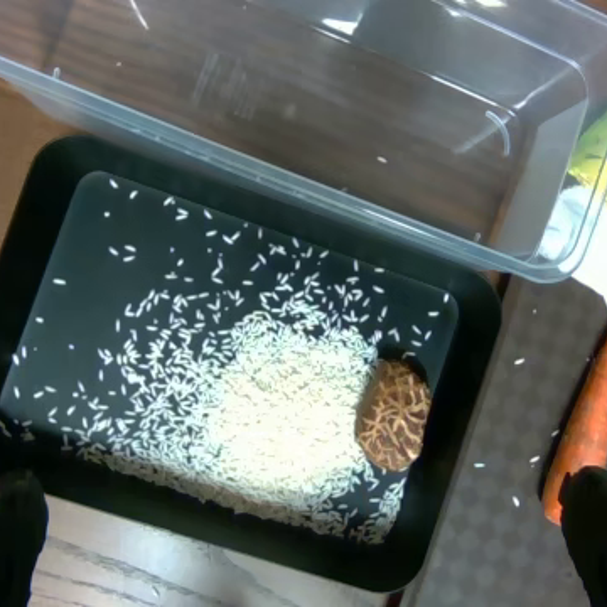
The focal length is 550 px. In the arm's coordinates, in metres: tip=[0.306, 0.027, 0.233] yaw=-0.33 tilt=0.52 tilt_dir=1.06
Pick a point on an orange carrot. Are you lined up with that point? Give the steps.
Orange carrot: pixel (592, 422)
Spot straight below the gripper: (263, 379)
Gap right in the image ≈ 0.199 m
Gap up in the image ≈ -0.024 m
Image right, in the arm's axes = (cos(yaw), sin(yaw)) = (cos(-0.33), sin(-0.33)) = (0.946, -0.324)
Image up, in the arm's axes = (-sin(yaw), cos(yaw)) = (0.324, 0.946)
Move = gap right · image right + gap up · image up = 0.199 · (0.946, -0.324) + (-0.024) · (0.324, 0.946) = (0.180, -0.087) m
Target = tip + move = (0.306, 0.027) + (0.180, -0.087) = (0.486, -0.060) m
Length of the move = √(0.180² + (-0.087)²) = 0.200 m
Lined up (within 0.02 m)? 0.200 ≥ 0.02, so no
